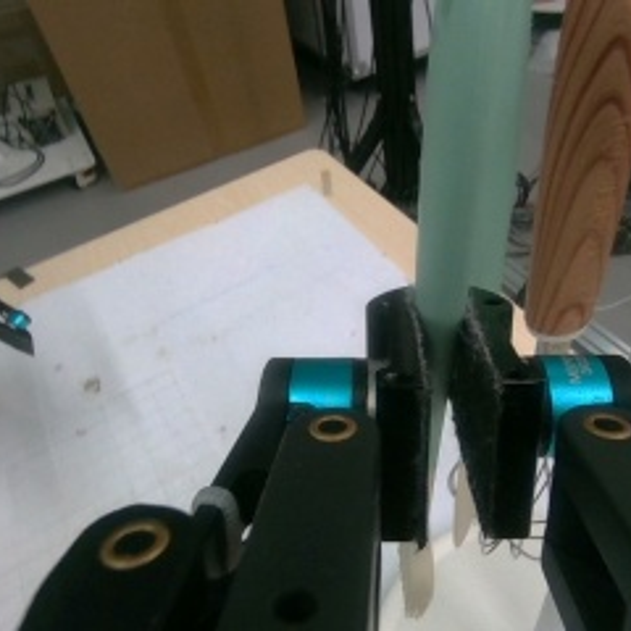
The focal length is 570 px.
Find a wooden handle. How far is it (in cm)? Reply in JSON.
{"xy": [613, 27], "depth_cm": 11.0}
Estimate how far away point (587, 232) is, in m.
0.139
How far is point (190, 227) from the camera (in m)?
0.748
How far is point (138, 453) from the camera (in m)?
0.506
